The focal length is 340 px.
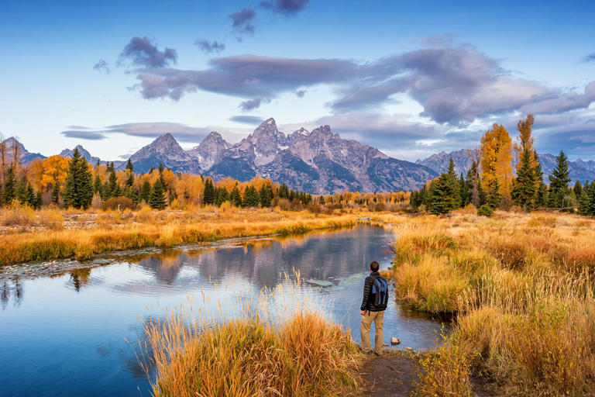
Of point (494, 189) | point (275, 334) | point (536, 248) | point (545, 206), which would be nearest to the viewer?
point (275, 334)

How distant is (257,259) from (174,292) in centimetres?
837

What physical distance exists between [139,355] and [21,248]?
15300 millimetres

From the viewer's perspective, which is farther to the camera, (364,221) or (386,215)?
(386,215)

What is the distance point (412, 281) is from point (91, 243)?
65.3 ft

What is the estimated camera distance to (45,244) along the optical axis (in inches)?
786

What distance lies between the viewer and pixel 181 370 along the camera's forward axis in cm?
455

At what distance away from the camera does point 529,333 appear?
5332 millimetres

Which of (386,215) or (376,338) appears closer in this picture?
(376,338)

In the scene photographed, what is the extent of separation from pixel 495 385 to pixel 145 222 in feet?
118

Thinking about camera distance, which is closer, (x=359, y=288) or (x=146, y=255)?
(x=359, y=288)

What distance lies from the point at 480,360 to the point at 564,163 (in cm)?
7052

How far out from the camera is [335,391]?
18.0 ft

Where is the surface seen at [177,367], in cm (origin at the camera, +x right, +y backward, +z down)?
(-168, -469, 236)

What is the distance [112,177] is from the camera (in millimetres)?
79125

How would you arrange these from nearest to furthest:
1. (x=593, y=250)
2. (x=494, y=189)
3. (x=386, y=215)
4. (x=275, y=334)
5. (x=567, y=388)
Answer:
(x=567, y=388), (x=275, y=334), (x=593, y=250), (x=494, y=189), (x=386, y=215)

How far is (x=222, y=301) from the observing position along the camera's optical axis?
12547 mm

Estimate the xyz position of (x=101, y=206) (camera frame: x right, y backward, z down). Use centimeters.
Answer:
(-3069, -5241, 127)

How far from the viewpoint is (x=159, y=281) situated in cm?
1584

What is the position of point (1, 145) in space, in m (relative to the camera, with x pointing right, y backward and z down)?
(-53.62, -60.84, -9.63)

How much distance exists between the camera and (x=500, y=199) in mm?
45344

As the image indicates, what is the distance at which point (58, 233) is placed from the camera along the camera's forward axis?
22422 mm

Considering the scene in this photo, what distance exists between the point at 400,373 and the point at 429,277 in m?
6.22
